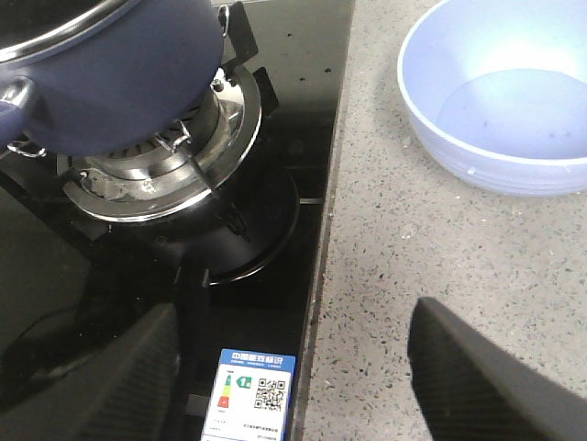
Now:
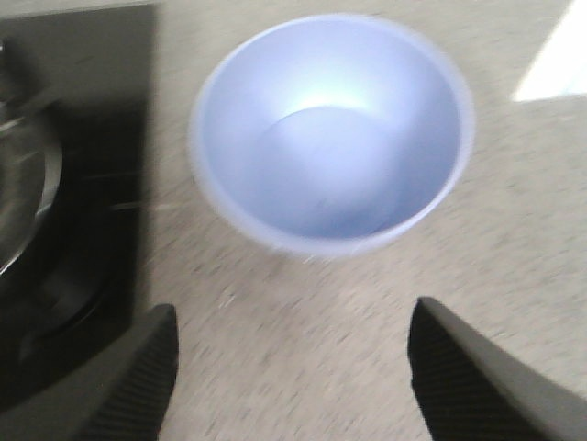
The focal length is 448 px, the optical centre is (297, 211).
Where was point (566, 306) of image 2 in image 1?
out of view
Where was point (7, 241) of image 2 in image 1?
[218, 168]
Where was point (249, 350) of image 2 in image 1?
[420, 287]
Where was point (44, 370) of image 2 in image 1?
[235, 273]
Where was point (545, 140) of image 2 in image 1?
out of view
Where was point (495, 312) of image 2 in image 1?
out of view
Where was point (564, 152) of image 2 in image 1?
out of view
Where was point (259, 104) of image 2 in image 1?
[454, 59]
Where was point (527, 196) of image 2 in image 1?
out of view
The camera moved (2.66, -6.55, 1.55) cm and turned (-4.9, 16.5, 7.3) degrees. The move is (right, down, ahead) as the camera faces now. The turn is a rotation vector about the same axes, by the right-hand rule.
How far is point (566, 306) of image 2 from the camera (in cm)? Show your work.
Match in image 1: out of view, so can't triangulate
Depth by eye ≈ 27.2 cm
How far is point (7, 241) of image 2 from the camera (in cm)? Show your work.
Match in image 1: (218, 168)
Lens distortion: small
With the camera's turn undone = (218, 168) rotated by (4.9, -16.5, -7.3) degrees = (64, 143)
Disparity in y = 143 - 241 = -98 px
Pixels from centre = 143 - 211 = -68 px
Depth = (focal length · move down - pixels from centre · move ahead) / disparity = (448 · (-6.55) - (-68) · 1.55) / (-98) = (-2934.4 - (-105.4)) / (-98) = -2829 / (-98) = 28.9 cm
